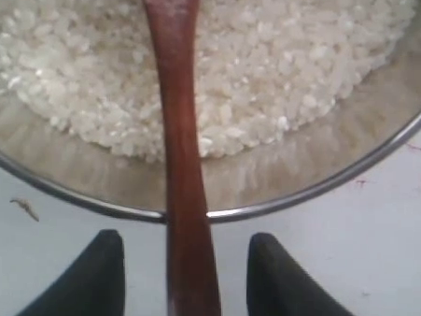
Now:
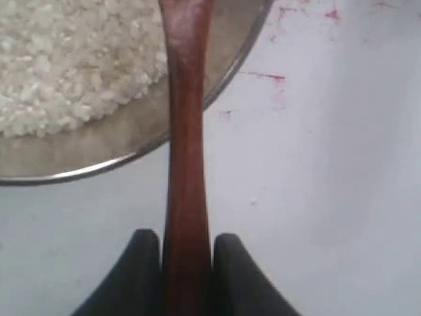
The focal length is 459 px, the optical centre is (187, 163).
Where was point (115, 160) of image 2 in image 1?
[225, 210]
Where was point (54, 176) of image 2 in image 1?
[151, 211]
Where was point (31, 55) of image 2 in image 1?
hidden
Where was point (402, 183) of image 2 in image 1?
out of view
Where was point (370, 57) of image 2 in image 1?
out of view
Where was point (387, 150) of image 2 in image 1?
out of view
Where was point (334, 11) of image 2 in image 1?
out of view
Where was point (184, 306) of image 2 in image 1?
moved
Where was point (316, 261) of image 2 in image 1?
out of view
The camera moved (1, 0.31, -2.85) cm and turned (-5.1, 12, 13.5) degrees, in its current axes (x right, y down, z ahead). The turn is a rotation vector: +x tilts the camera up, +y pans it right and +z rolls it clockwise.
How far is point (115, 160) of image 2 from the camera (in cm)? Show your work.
Same point in image 1: (225, 210)
Lens distortion: small
With the camera's turn undone = (225, 210) rotated by (5.1, -12, -13.5) degrees = (134, 170)
Shift in x = 134 - 115 = 19 px
Pixels from centre = 134 - 187 = -53 px
Depth = (focal length * move right - pixels from centre * move ahead) / shift = (459 * 1 - (-53) * (-2.85)) / 19 = (459 - 151.05) / 19 = 307.95 / 19 = 16.2 cm
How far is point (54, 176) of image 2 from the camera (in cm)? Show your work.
Same point in image 1: (151, 211)
Lens distortion: small
With the camera's turn undone = (151, 211) rotated by (5.1, -12, -13.5) degrees = (61, 190)
Shift in y = 190 - 176 = 14 px
Pixels from centre = 190 - 163 = 27 px
Depth = (focal length * move down - pixels from centre * move ahead) / shift = (459 * 0.31 - 27 * (-2.85)) / 14 = (142.29 - (-76.95)) / 14 = 219.24 / 14 = 15.7 cm
